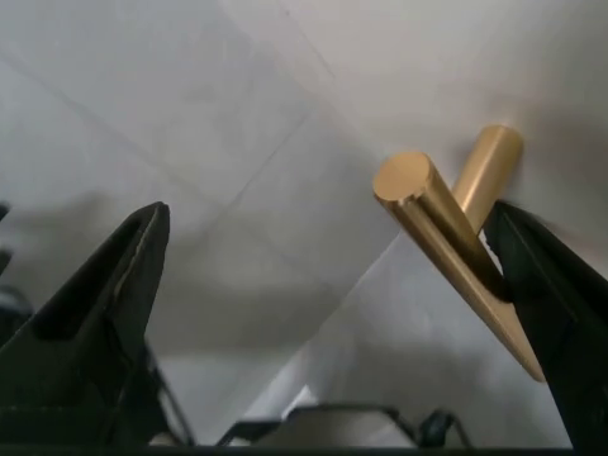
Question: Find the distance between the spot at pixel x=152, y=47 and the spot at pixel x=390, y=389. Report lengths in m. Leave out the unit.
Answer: 0.673

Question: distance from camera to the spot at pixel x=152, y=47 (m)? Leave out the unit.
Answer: 0.474

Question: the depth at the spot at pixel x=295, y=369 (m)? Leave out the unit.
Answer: 0.911

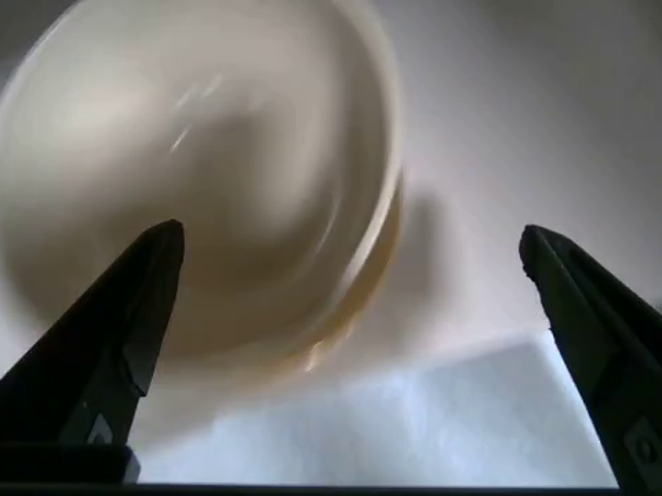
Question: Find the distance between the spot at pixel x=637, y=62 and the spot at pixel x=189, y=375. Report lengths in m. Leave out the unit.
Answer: 0.209

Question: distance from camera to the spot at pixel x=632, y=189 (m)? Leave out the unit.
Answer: 0.173

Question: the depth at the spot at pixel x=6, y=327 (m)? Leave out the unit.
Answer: 0.221

